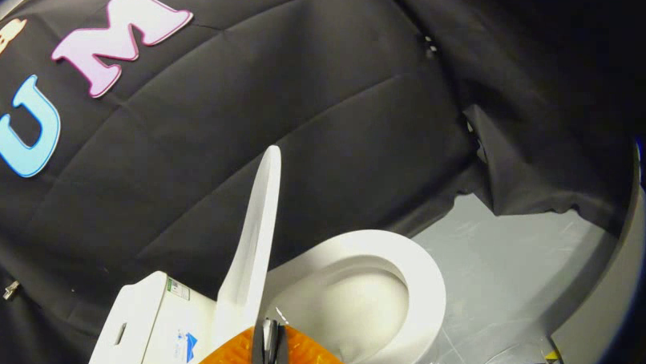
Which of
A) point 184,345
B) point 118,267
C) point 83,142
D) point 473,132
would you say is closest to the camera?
point 184,345

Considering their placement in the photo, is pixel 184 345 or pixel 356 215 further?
pixel 356 215

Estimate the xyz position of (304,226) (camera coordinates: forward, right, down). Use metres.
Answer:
(0.788, -0.056, 0.154)

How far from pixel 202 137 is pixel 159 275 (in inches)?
16.05

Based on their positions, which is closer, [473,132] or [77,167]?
[77,167]

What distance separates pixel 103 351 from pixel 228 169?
603 millimetres

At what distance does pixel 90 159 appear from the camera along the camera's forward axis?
519 millimetres

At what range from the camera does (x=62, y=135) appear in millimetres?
461

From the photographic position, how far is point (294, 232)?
784mm

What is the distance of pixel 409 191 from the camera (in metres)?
0.874

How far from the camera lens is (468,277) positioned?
62.4 cm

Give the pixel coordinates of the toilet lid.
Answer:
(254, 243)

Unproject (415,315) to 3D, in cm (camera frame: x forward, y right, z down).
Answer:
(32.8, 15.0, 21.5)

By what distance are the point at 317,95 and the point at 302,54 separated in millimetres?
136

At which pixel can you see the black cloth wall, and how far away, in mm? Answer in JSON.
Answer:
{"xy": [247, 110], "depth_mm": 640}

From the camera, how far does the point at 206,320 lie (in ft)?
1.323

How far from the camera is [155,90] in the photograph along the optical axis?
53.9 cm

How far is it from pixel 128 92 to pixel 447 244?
1.068 metres

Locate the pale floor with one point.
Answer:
(511, 262)

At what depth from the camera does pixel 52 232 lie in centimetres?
49.8
